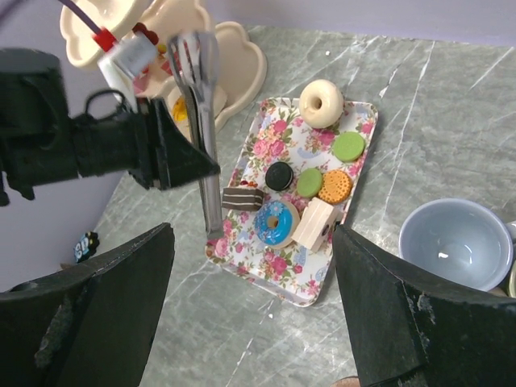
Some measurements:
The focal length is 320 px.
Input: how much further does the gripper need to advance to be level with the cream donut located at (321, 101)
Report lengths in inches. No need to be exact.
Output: Something like 13 in.
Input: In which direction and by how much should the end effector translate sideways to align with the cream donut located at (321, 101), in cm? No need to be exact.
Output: Close to 9 cm right.
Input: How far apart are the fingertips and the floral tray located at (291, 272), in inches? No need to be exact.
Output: I estimate 12 in.
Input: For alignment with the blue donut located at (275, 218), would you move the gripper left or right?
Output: Pretty sure it's right.
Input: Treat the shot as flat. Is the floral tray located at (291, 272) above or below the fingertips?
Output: In the shot, the floral tray located at (291, 272) is below the fingertips.
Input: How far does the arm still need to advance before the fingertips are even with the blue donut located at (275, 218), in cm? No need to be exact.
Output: Around 18 cm forward.
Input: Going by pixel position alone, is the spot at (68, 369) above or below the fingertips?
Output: In the frame, the spot at (68, 369) is below the fingertips.
